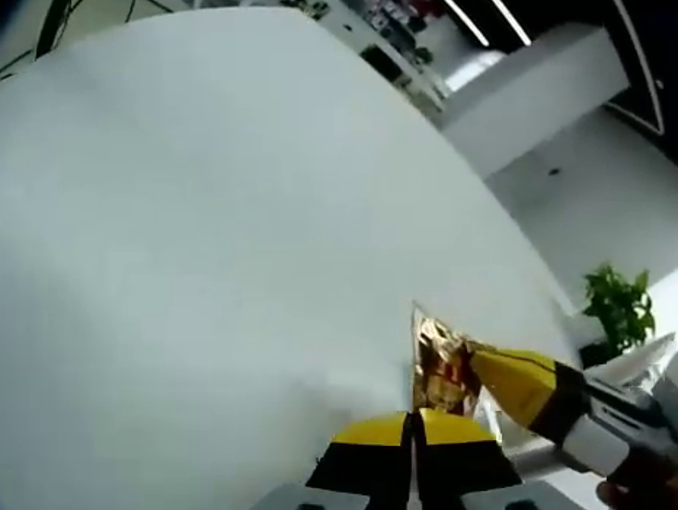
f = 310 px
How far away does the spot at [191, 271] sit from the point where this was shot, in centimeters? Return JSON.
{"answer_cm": 14.0}
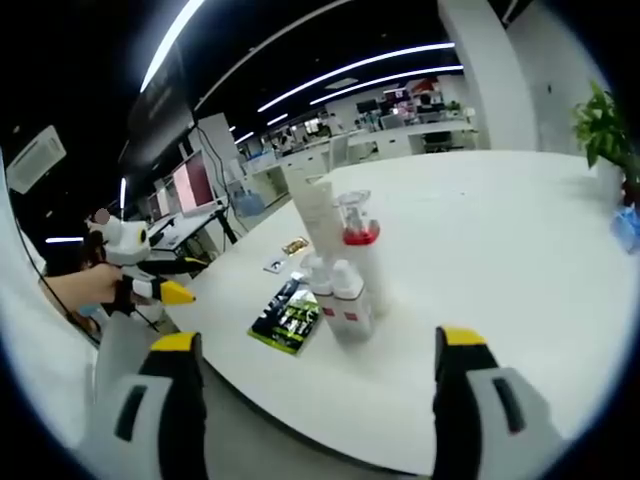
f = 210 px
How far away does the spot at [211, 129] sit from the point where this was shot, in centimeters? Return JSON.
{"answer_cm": 385.1}
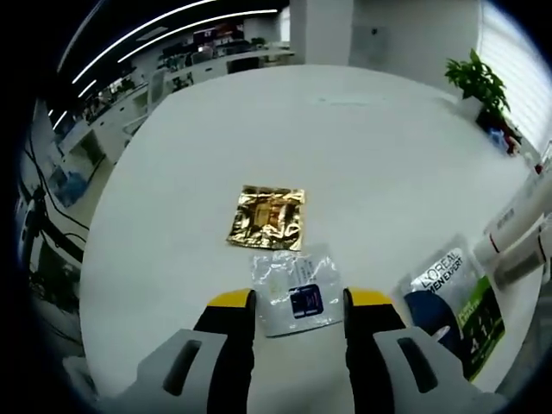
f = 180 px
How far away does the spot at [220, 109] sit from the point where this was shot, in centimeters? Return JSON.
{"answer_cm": 32.6}
